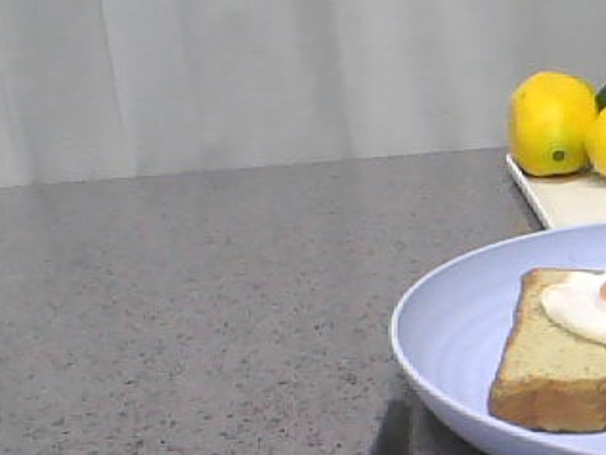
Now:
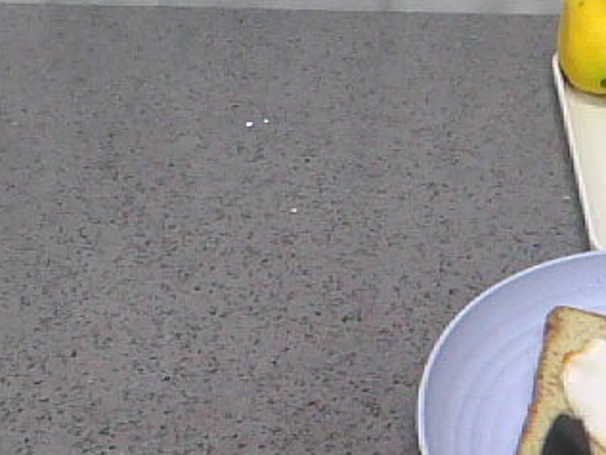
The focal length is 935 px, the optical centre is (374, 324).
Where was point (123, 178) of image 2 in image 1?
[94, 271]
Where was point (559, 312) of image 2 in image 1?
[532, 272]
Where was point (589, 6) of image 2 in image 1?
[531, 95]
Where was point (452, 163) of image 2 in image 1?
[418, 229]
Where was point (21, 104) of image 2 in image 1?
out of view
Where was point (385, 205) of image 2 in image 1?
[354, 258]
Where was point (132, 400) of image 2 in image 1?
[91, 401]
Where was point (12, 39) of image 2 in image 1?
out of view
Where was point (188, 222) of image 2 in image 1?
[157, 288]
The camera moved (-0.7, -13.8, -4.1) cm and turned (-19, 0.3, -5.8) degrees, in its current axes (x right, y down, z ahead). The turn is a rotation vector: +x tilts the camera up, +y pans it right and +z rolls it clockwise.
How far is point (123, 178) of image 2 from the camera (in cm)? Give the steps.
Same point in image 1: (94, 271)
Lens distortion: small
Corrected for the turn = (94, 271) rotated by (19, -0.3, 5.8) degrees = (89, -90)
Shift in y = -90 - 178 = -268 px
Pixels from centre = -90 - 324 = -414 px
Depth = (focal length * move down - pixels from centre * move ahead) / shift = (935 * (-13.8) - (-414) * (-4.1)) / (-268) = (-12903 - 1697.4) / (-268) = -14600.4 / (-268) = 54.5 cm
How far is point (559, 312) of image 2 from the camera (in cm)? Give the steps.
Same point in image 1: (532, 272)
Lens distortion: small
Corrected for the turn = (532, 272) rotated by (19, -0.3, 5.8) degrees = (560, -38)
Shift in y = -38 - 312 = -350 px
Pixels from centre = -38 - 324 = -362 px
Depth = (focal length * move down - pixels from centre * move ahead) / shift = (935 * (-13.8) - (-362) * (-4.1)) / (-350) = (-12903 - 1484.2) / (-350) = -14387.2 / (-350) = 41.1 cm
